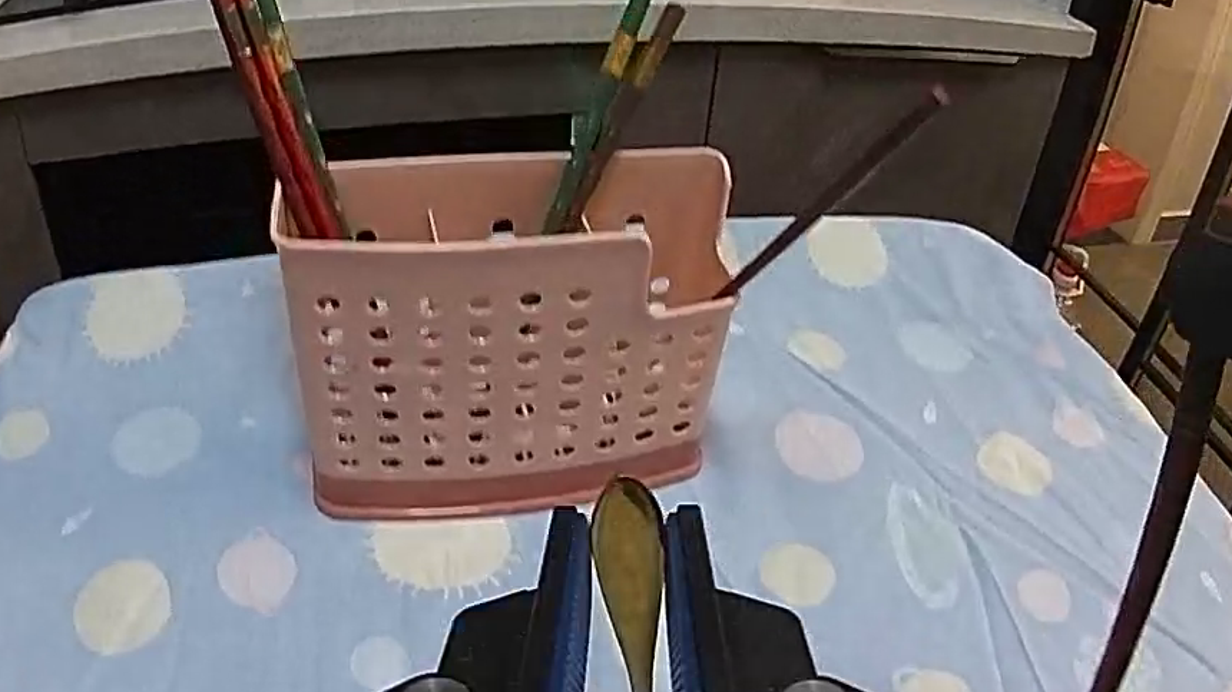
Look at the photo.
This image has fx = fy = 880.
Which side border of the image, left or right, has more space between it and the blue spotted cloth located at (x=929, y=467)?
left
To set a sponge in the same half of the image as the part of the blue spotted cloth located at (x=929, y=467), should the robot put it in the right or left half?
right
